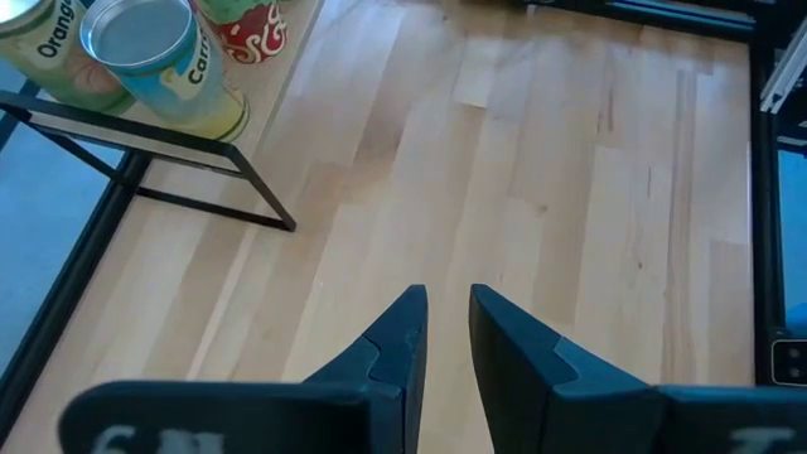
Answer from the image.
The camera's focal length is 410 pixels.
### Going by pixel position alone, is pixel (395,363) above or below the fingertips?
below

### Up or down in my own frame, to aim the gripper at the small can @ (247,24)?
up

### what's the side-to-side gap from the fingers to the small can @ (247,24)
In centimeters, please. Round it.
left by 14

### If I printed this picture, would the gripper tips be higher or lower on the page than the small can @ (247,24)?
lower

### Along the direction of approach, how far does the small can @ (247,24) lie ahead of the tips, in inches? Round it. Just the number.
10

